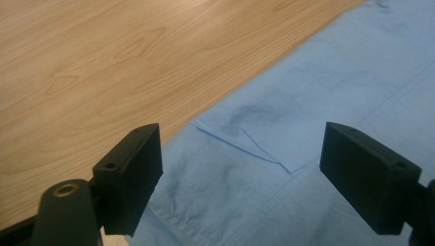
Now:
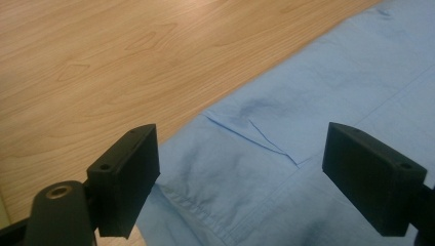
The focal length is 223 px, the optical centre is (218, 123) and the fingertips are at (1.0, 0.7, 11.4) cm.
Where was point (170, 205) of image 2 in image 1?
[159, 221]
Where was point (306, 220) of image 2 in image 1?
[300, 233]
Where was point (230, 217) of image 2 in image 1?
[220, 233]
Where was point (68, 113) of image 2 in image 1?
[57, 126]
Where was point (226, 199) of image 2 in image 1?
[215, 213]
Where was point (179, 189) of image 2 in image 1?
[166, 205]
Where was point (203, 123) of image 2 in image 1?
[192, 133]
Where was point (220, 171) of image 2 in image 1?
[209, 184]
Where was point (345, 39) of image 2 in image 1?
[341, 36]
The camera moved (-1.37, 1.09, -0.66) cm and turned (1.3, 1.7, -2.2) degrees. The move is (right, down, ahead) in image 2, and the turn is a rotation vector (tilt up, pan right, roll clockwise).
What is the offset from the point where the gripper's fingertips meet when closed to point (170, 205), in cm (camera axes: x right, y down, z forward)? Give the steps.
Same point in image 1: (159, 221)
Lens distortion: small
Corrected for the turn = (159, 221) rotated by (-1.3, -1.7, 2.2) degrees = (147, 225)
Disparity in x = 147 - 170 = -23 px
Pixels from centre = 147 - 218 = -71 px
Depth = (focal length * move right - pixels from centre * move ahead) / disparity = (223 * (-1.37) - (-71) * (-0.66)) / (-23) = (-305.51 - 46.86) / (-23) = -352.37 / (-23) = 15.3 cm
Right of the camera = (x - centre x) * depth / focal length = (170 - 218) * 15.3 / 223 = -3.3 cm
Down from the camera = (y - centre y) * depth / focal length = (205 - 123) * 15.3 / 223 = 5.6 cm
Offset = (right, down, depth) - fingertips = (-3.3, 5.6, 15.3) - (1.0, 0.7, 11.4) = (-4.3, 4.9, 3.9) cm
If I closed now, would that point be between the fingertips? no
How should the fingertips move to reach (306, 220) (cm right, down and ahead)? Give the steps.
Same point in image 1: (300, 233)
Lens distortion: small
Corrected for the turn = (300, 233) rotated by (-1.3, -1.7, 2.2) degrees = (289, 241)
Disparity in y = 241 - 220 = 21 px
Pixels from centre = 241 - 123 = 118 px
Depth = (focal length * move down - pixels from centre * move ahead) / disparity = (223 * 1.09 - 118 * (-0.66)) / 21 = (243.07 - (-77.88)) / 21 = 320.95 / 21 = 15.3 cm
Right of the camera ~ 6.1 cm
Down from the camera ~ 6.8 cm
Offset = (right, down, depth) - fingertips = (6.1, 6.8, 15.3) - (1.0, 0.7, 11.4) = (5.1, 6.1, 3.9) cm
If I closed now, would that point be between the fingertips? no
